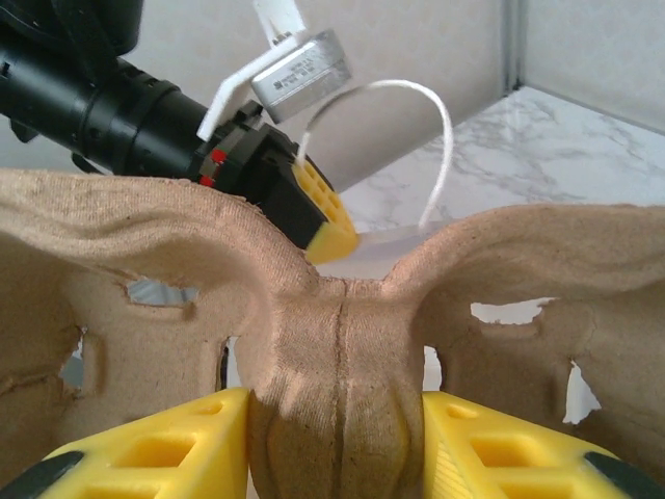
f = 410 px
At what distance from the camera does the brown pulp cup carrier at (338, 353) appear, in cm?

I'd say 8.6 cm.

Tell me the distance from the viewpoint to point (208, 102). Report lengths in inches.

Close to 24.3 in.

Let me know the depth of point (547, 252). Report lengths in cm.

It's about 8.8 cm away.

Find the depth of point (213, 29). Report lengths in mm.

It's about 566 mm away.

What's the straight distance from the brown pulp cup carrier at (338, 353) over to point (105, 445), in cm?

Best guess: 4.4 cm.

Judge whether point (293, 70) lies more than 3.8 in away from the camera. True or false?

true

